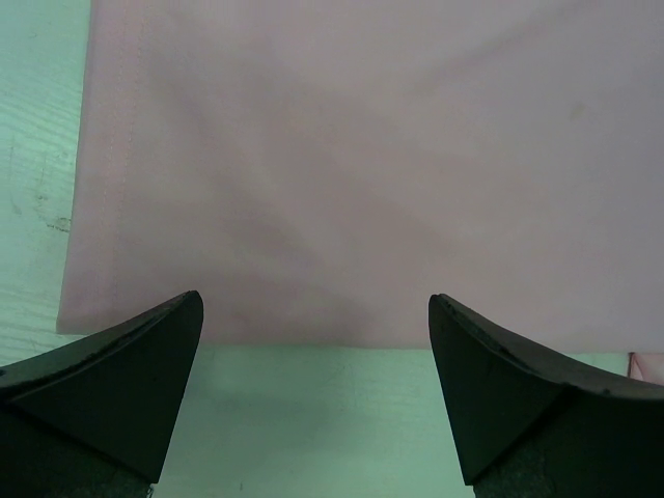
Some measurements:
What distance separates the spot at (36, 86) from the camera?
I'd say 16 cm.

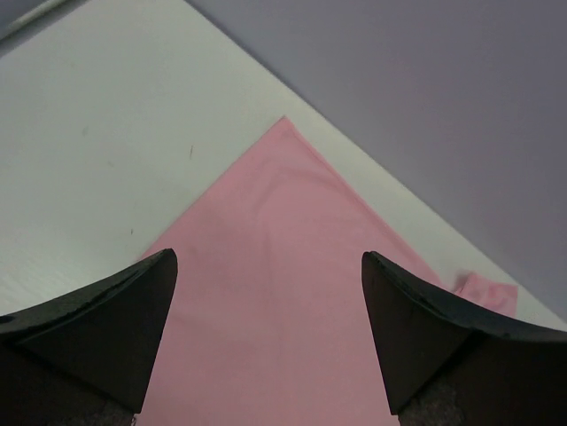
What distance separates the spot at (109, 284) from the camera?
I'd say 10 cm.

